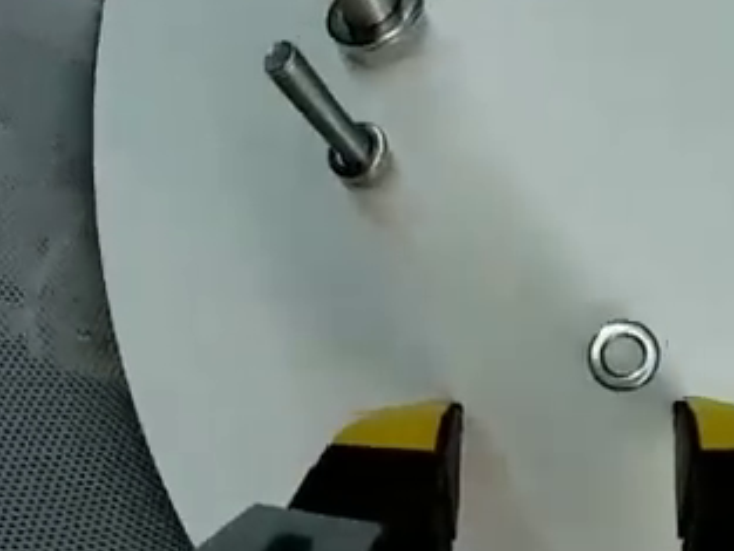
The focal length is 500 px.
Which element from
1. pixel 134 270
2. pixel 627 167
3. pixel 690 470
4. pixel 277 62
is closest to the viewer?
pixel 690 470

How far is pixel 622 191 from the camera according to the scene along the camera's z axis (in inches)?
5.15

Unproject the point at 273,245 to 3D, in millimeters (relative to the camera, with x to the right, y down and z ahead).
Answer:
(-34, -10, 175)

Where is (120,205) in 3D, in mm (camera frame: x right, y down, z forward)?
(-122, -26, 218)

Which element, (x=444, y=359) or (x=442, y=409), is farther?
(x=444, y=359)

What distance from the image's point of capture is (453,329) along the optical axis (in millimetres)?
143

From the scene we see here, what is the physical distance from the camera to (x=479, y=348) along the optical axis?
13.9cm

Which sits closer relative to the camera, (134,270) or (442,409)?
(442,409)

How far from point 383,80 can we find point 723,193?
4.90 inches

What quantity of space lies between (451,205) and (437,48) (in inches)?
2.48

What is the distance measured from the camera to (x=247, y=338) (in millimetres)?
171

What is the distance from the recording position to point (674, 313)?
0.118 metres

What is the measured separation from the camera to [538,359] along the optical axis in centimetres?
13.2

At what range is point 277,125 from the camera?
188mm

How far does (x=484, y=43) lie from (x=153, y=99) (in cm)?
17.0

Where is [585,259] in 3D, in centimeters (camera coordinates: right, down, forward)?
(6.2, -0.4, 13.2)

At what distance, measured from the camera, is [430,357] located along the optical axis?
0.474ft

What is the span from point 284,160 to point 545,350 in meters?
0.114

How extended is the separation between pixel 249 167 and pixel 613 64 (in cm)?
14.0

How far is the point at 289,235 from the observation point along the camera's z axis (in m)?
0.173

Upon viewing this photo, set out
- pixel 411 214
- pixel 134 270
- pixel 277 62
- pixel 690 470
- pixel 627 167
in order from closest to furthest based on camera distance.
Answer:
pixel 690 470
pixel 277 62
pixel 627 167
pixel 411 214
pixel 134 270

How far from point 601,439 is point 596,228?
0.203ft
